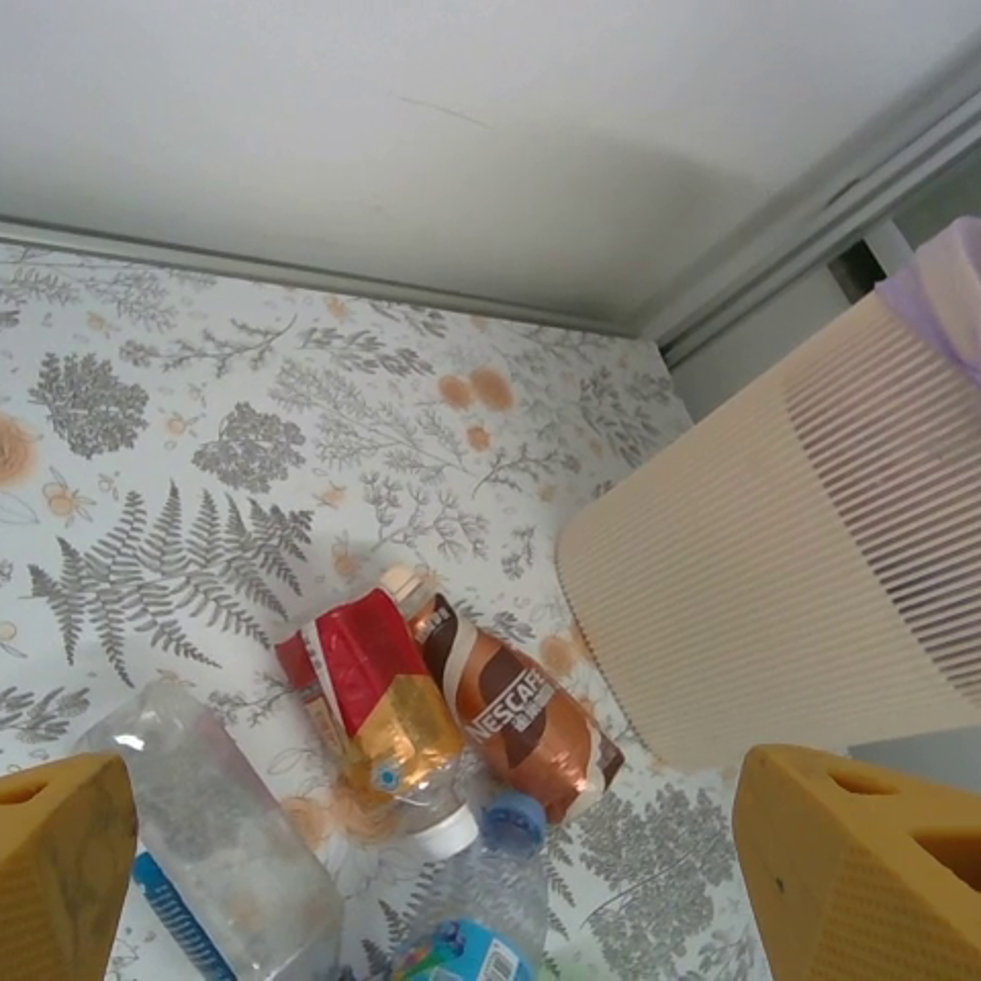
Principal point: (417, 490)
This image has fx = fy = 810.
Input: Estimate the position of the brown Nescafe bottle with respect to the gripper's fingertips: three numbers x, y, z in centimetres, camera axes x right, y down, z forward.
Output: (6.2, 9.6, 32.1)
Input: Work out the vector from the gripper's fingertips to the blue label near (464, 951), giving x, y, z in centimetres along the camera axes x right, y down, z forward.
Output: (1.7, 15.3, 23.2)
